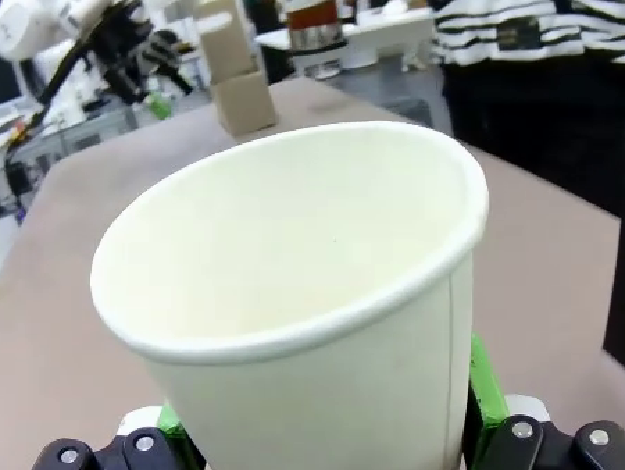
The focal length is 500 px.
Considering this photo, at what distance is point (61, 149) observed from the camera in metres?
2.13

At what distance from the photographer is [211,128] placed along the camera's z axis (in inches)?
35.81

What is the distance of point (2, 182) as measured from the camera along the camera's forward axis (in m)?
2.21

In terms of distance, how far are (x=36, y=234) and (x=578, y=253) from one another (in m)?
0.68

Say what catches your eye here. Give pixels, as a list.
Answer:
- dark drink [307,20]
- cup [289,303]

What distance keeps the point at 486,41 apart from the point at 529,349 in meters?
0.41

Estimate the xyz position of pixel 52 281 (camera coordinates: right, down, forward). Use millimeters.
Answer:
(-293, 53, 519)

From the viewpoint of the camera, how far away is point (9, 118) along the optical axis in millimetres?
2766

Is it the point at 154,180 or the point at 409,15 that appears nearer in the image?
the point at 154,180

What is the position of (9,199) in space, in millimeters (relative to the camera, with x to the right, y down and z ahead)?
(-1540, -177, 2251)

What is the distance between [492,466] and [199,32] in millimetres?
845

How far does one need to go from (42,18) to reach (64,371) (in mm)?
506

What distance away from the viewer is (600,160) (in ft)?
1.75

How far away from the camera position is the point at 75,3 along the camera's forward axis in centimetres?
57.8

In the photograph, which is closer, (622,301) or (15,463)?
(622,301)

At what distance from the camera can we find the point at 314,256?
137mm

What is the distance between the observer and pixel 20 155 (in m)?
2.05
